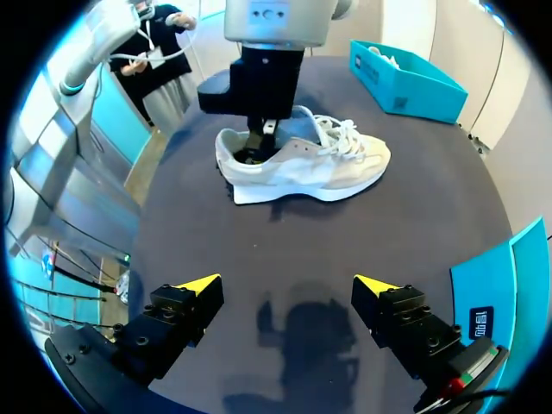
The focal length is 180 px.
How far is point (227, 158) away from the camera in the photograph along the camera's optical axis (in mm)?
231

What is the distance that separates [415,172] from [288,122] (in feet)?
0.883

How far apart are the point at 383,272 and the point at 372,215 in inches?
3.75

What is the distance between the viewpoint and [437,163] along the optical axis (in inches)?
11.91

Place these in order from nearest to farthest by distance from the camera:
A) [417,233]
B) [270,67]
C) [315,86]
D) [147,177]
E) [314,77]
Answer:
[270,67], [417,233], [315,86], [314,77], [147,177]

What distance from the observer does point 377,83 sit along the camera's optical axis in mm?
374

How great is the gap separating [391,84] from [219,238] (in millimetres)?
518

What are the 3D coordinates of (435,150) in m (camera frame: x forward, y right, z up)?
(0.320, 0.363, 0.153)

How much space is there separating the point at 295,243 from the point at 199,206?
0.653 feet

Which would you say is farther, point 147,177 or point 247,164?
point 147,177

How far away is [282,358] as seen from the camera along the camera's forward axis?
0.197m

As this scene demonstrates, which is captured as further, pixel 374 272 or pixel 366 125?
pixel 366 125

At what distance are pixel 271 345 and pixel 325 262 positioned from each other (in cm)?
14.8

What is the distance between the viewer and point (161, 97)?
0.731 metres

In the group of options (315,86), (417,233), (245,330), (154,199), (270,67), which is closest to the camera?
(270,67)

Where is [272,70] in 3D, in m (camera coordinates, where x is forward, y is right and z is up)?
(0.131, -0.015, 0.132)

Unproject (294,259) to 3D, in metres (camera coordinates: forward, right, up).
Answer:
(0.261, 0.009, -0.069)

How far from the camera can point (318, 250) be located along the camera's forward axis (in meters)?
0.262

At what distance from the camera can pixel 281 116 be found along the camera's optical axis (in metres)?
0.174

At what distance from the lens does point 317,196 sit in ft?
0.939

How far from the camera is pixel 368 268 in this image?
9.42 inches

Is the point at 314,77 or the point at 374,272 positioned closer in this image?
the point at 374,272

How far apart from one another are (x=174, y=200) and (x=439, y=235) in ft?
1.743
